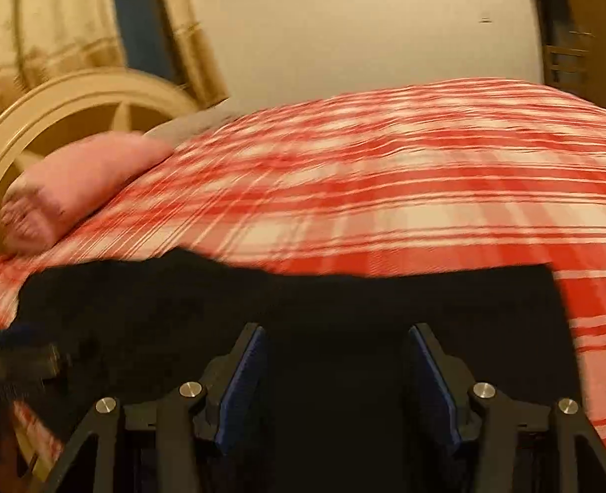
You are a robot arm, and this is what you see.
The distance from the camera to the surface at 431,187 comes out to 12.1 inches.
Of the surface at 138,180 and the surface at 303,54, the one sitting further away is the surface at 303,54.
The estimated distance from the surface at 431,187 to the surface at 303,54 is 74.3 inches.
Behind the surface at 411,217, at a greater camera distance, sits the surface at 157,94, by 45.5 inches.
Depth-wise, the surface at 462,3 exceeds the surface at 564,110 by 38.1 inches.
